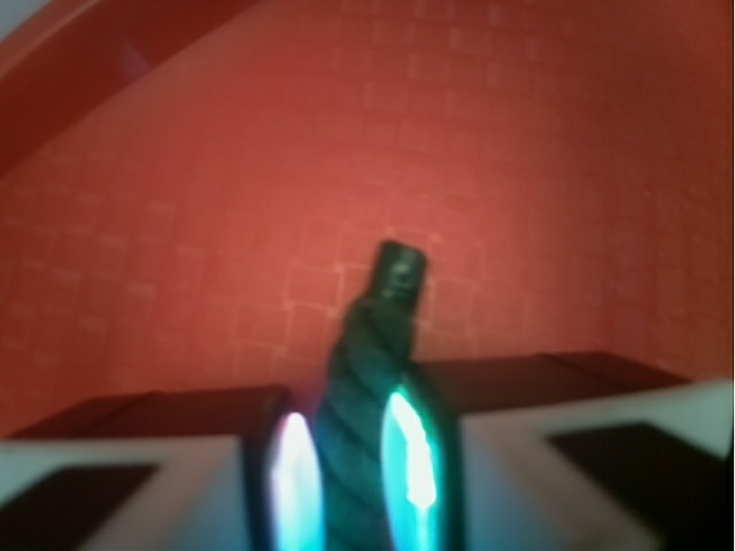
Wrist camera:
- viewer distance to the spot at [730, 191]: 0.076 meters.
